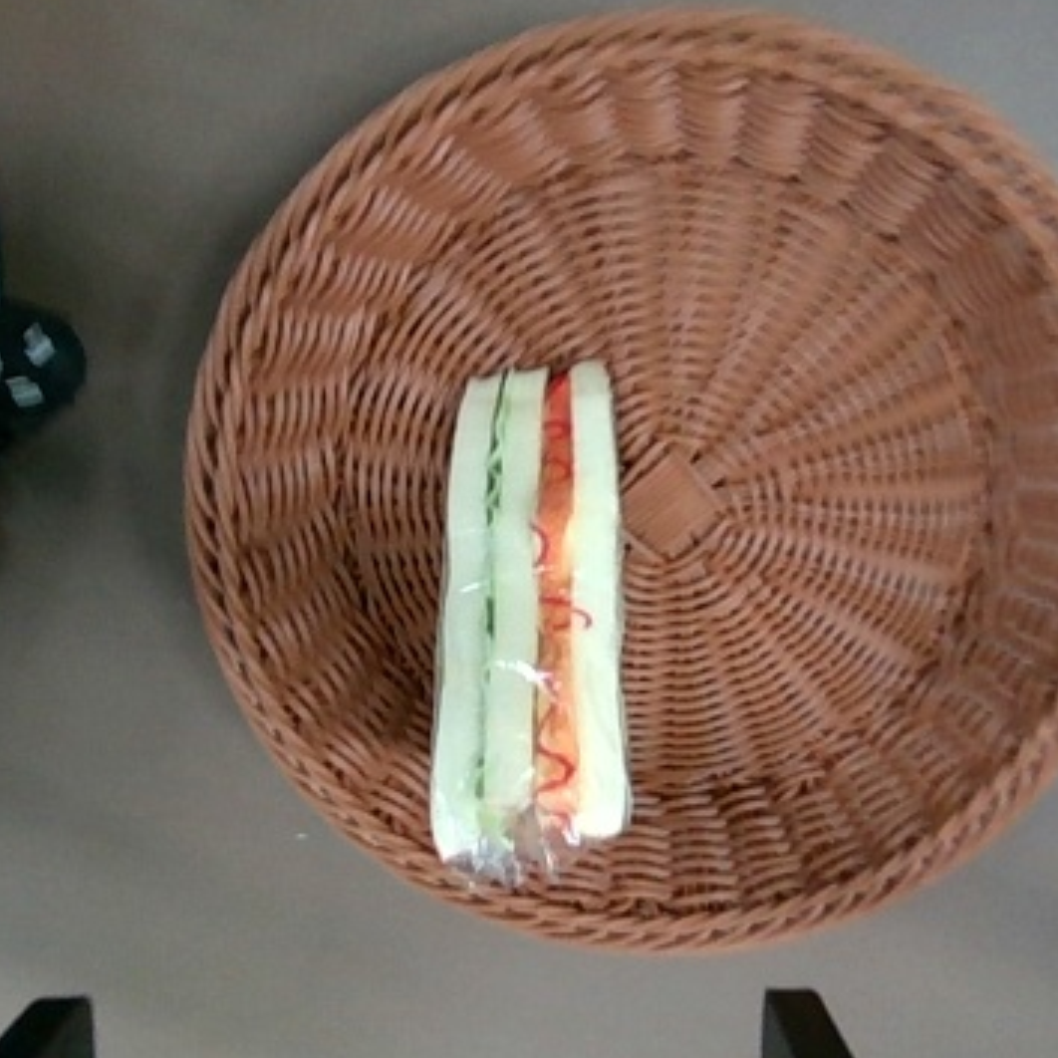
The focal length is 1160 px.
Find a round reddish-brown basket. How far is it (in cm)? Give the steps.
Location: (868, 336)
Endpoints: (673, 13), (673, 948)
Size in pixels = 948 - 13 = 935 px
Actual size ≈ 28.7 cm
Distance from the camera = focal length · actual size / size in pixels = 1160 · 28.7 / 935 = 35.6 cm
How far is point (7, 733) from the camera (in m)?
0.427
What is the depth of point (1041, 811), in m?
0.432
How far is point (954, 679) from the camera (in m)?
0.394
